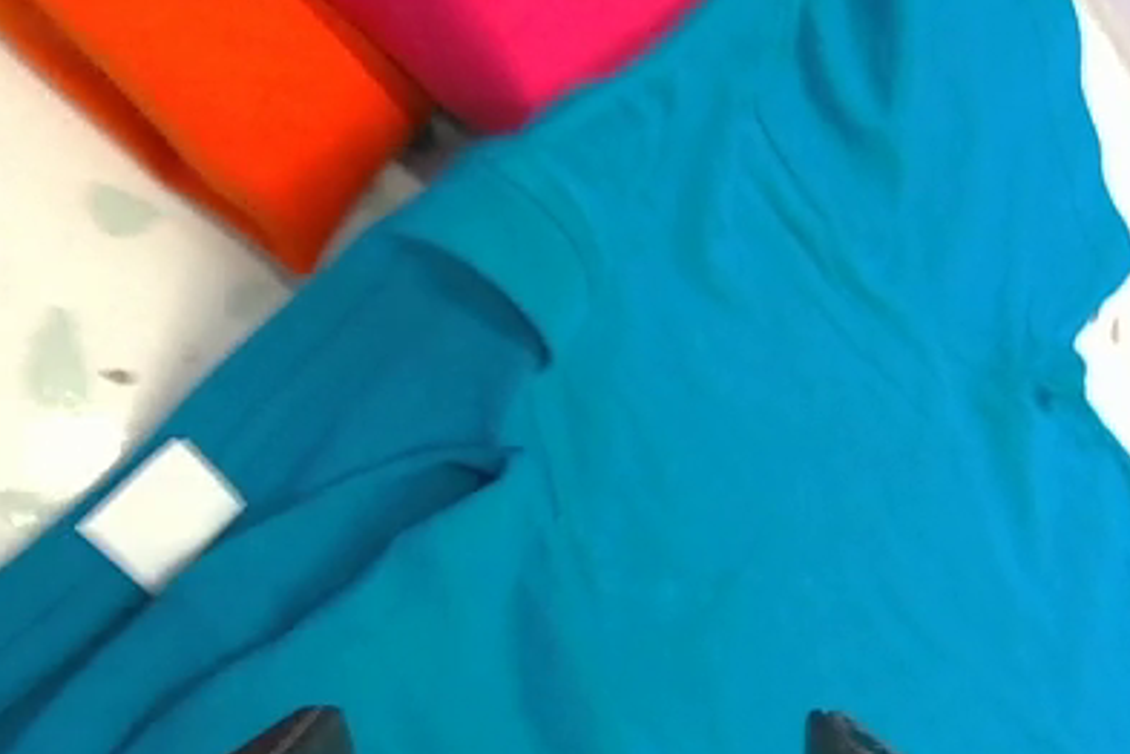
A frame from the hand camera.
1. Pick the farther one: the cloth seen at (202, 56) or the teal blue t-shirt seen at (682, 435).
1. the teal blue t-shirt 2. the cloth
1
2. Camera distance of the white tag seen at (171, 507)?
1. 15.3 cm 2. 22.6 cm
2
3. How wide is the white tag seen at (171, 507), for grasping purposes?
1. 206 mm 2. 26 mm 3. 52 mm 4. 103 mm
2
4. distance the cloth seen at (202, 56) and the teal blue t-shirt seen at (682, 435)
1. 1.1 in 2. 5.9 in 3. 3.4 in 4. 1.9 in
2
